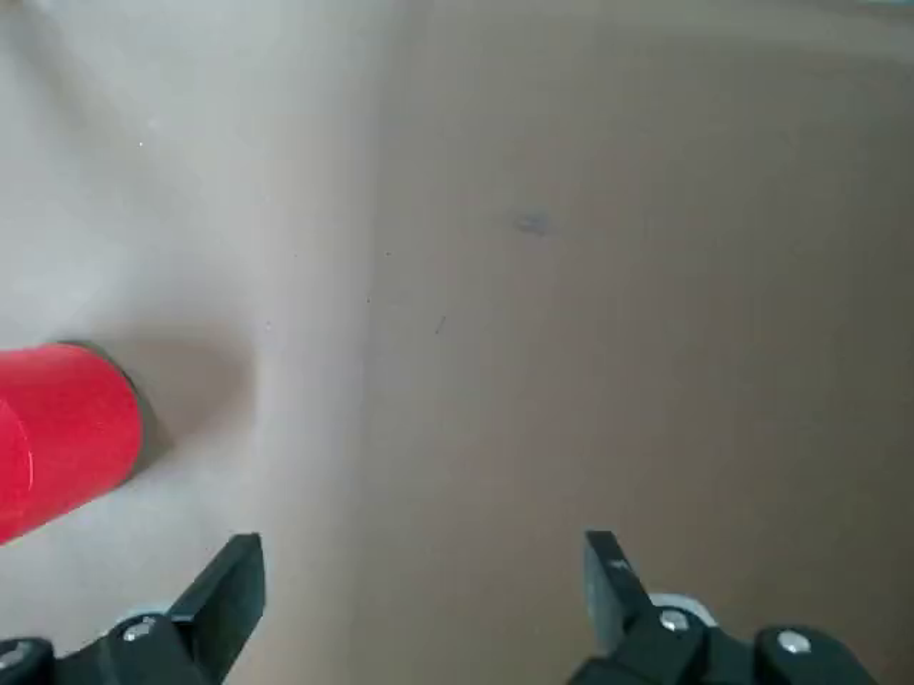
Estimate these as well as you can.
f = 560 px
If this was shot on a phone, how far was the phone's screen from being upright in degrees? ~86°
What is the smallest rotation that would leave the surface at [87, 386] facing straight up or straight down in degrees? ~89°
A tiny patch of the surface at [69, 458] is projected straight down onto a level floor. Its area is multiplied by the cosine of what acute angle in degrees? ~90°
